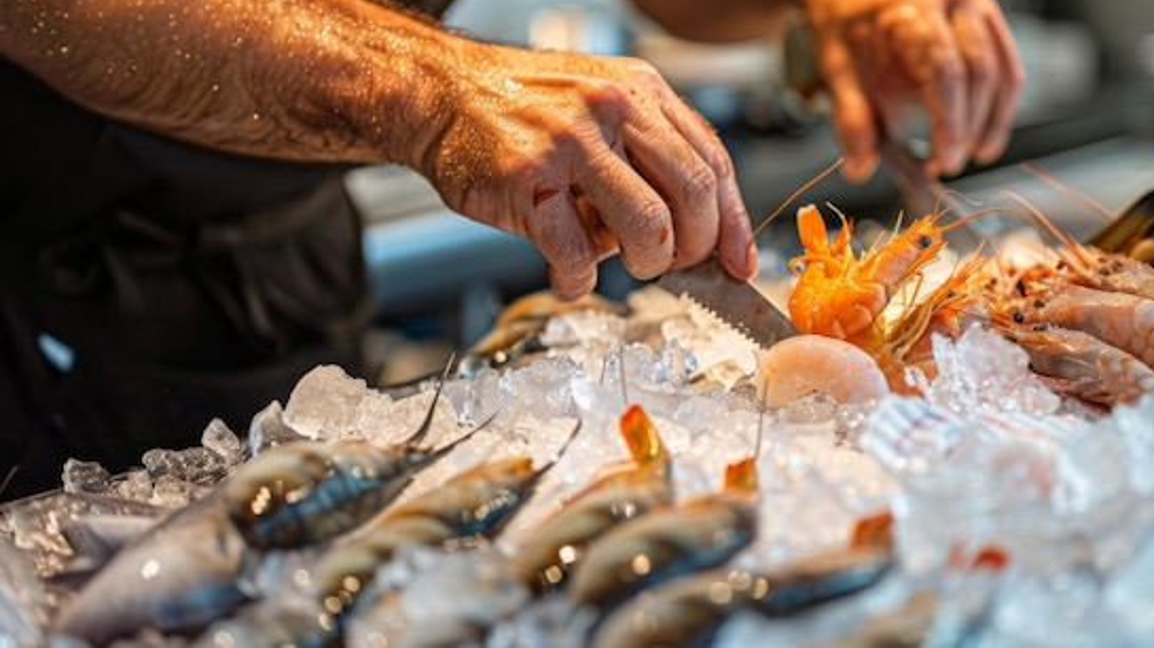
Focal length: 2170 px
What is the direct line distance between the orange prawn @ column 852, row 276 and the dark mussel shell @ column 1146, row 229 in m?
0.170 m
If you stretched a string from the knife @ column 731, row 301 straight to the spot at column 903, row 375, how long would it be in m?
0.082 m
Depth of the knife from the viewer in m?
0.869 m
what depth is the dark mussel shell at
Report lengths in m.
0.949 m
The spot at column 1068, row 538 or the spot at column 903, row 375: which one is nearer the camera?
the spot at column 1068, row 538
Would the orange prawn @ column 852, row 276 be more than 0.6 m from the camera in this shot?
yes
